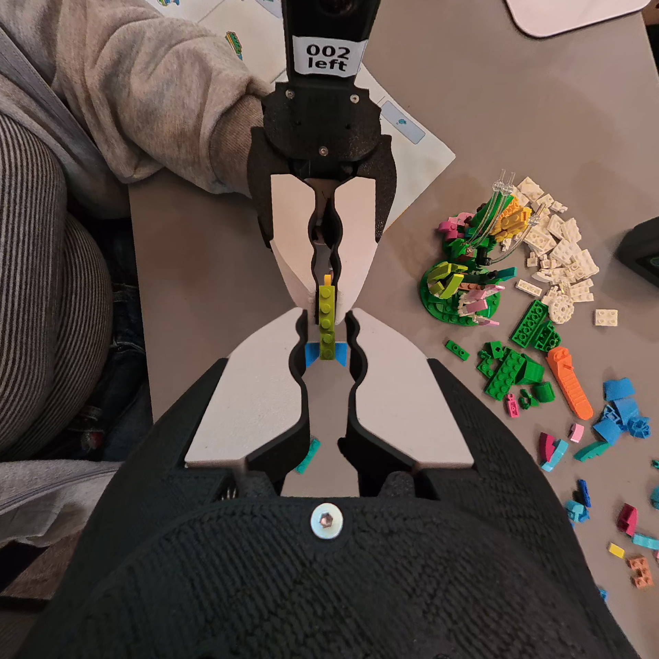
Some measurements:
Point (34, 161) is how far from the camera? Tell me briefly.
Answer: From where the picture was taken, point (34, 161) is about 8.4 in away.
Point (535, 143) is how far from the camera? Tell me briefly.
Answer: From where the picture was taken, point (535, 143) is about 11.6 in away.
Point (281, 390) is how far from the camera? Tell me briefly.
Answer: From where the picture was taken, point (281, 390) is about 3.2 in away.
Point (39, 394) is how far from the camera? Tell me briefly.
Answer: From where the picture was taken, point (39, 394) is about 8.4 in away.
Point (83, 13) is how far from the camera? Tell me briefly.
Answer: From where the picture was taken, point (83, 13) is about 7.9 in away.
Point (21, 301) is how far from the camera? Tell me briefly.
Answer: From where the picture was taken, point (21, 301) is about 7.8 in away.
